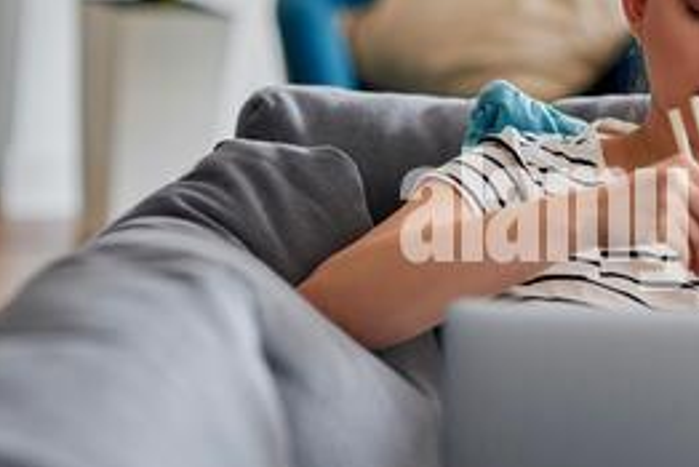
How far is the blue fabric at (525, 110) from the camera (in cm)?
414.1
